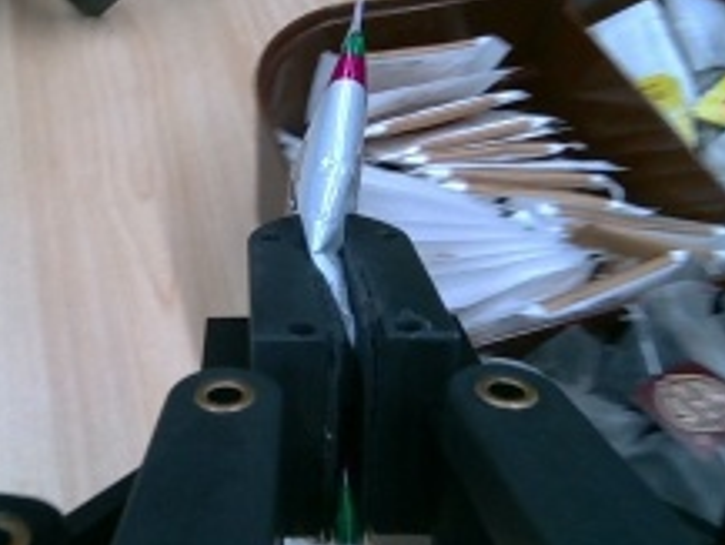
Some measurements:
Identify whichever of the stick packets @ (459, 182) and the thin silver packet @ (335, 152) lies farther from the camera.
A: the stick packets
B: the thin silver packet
A
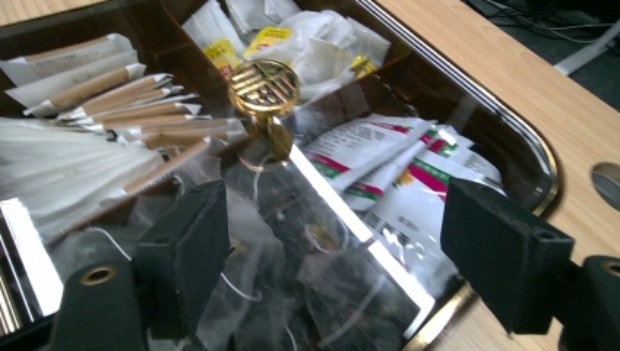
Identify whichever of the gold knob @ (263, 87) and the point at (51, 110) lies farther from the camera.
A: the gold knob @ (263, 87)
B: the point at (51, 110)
B
